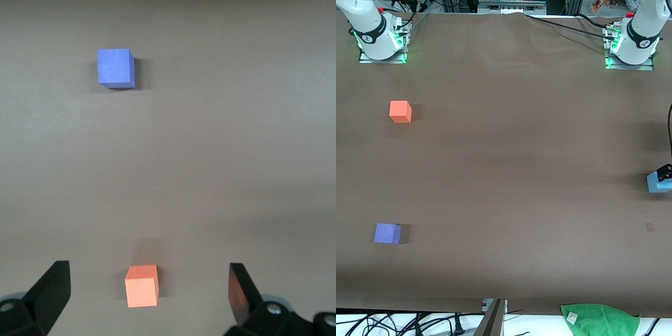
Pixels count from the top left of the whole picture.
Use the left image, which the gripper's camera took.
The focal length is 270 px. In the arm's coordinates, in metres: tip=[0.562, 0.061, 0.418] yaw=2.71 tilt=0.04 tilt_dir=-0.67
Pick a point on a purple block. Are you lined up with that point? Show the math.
Purple block: at (115, 68)
Where the gripper would land: (170, 175)
Gap right in the image ≈ -0.096 m
Gap up in the image ≈ 0.208 m
Image right, in the arm's axes = (cos(yaw), sin(yaw)) = (cos(2.71), sin(2.71)) = (-0.908, 0.418)
Image up, in the arm's axes = (-sin(yaw), cos(yaw)) = (-0.418, -0.908)
Move = gap right × image right + gap up × image up = -0.096 × (-0.908, 0.418) + 0.208 × (-0.418, -0.908) = (0.000, -0.229) m
Goal = tip + move = (0.562, 0.061) + (0.000, -0.229) = (0.562, -0.168) m
Length of the move = √(0.000² + (-0.229)²) = 0.229 m
Lined up (within 0.02 m)? 0.229 ≥ 0.02, so no
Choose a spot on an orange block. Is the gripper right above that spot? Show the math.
Orange block: at (142, 286)
Where the gripper would land: (170, 175)
Gap right in the image ≈ -0.060 m
Gap up in the image ≈ -0.219 m
Image right, in the arm's axes = (cos(yaw), sin(yaw)) = (cos(2.71), sin(2.71)) = (-0.908, 0.418)
Image up, in the arm's axes = (-sin(yaw), cos(yaw)) = (-0.418, -0.908)
Move = gap right × image right + gap up × image up = -0.060 × (-0.908, 0.418) + (-0.219) × (-0.418, -0.908) = (0.146, 0.174) m
Goal = tip + move = (0.562, 0.061) + (0.146, 0.174) = (0.708, 0.235) m
Length of the move = √(0.146² + 0.174²) = 0.227 m
Lined up (within 0.02 m)? 0.227 ≥ 0.02, so no
